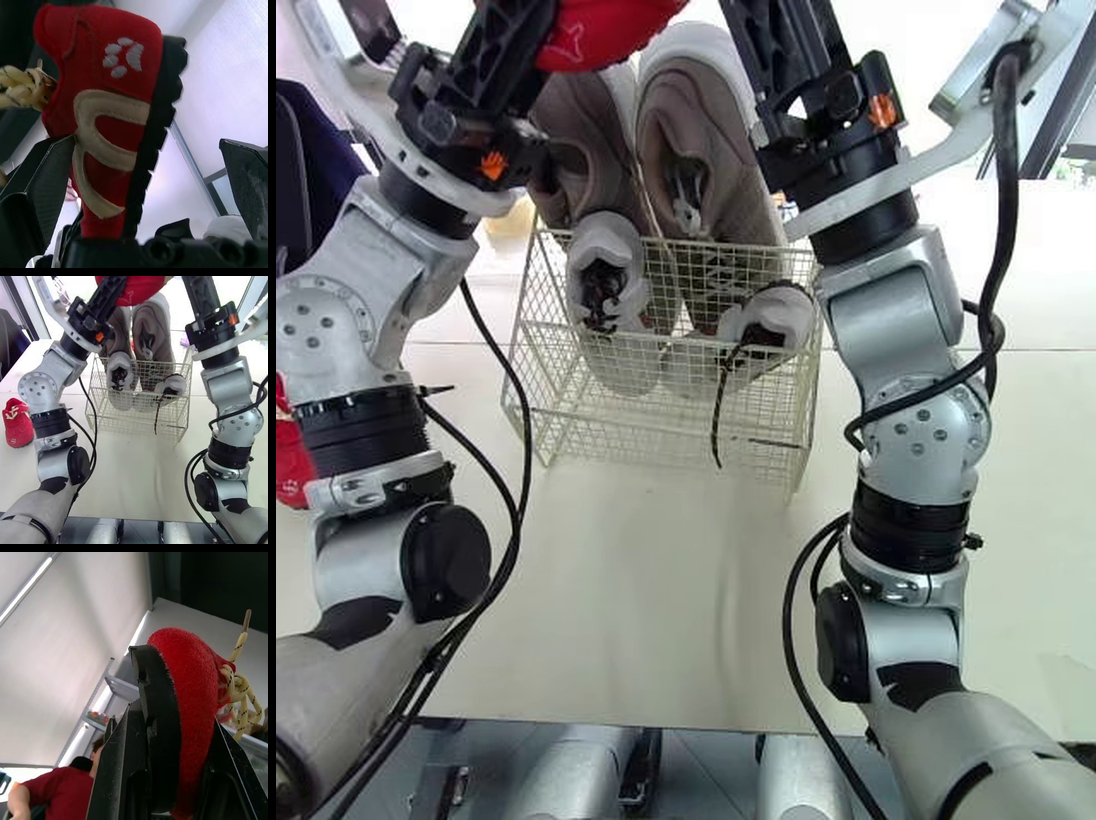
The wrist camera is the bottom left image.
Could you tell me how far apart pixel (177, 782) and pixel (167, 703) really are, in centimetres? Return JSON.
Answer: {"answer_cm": 2.3}
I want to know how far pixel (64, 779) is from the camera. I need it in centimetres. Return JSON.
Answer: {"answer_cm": 110.5}
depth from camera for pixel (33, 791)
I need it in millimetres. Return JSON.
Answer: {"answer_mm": 1025}
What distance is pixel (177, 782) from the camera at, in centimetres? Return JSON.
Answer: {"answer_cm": 6.4}
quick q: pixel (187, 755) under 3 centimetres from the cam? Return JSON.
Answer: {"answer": false}
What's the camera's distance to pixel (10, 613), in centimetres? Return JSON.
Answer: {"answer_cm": 103.8}
